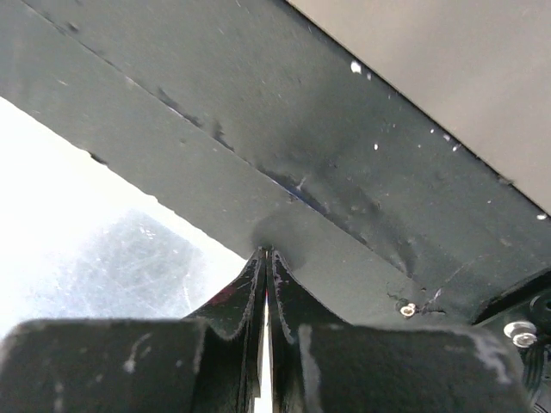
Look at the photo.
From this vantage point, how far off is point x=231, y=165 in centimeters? Approximately 16 centimetres
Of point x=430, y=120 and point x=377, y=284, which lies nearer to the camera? Point x=430, y=120
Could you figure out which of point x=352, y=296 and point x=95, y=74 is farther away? Point x=352, y=296
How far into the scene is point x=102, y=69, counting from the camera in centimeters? Approximately 15 centimetres
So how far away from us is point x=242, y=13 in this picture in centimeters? Approximately 13 centimetres
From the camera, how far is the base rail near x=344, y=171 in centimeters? Approximately 15 centimetres
